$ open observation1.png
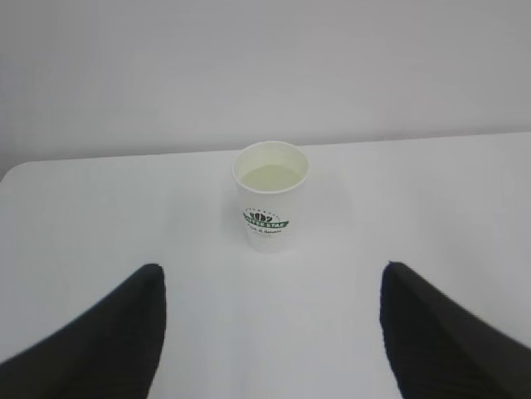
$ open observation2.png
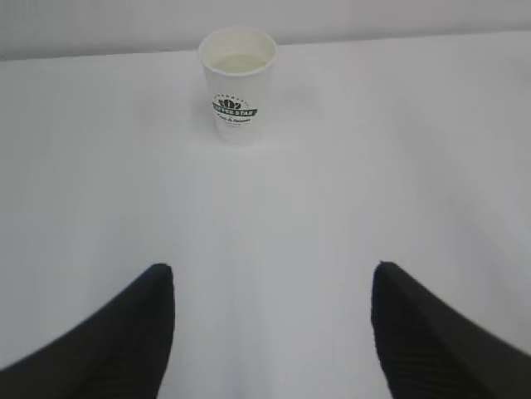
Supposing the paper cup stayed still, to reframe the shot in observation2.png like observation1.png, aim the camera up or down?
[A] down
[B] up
[B] up
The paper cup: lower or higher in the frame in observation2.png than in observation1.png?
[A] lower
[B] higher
[B] higher
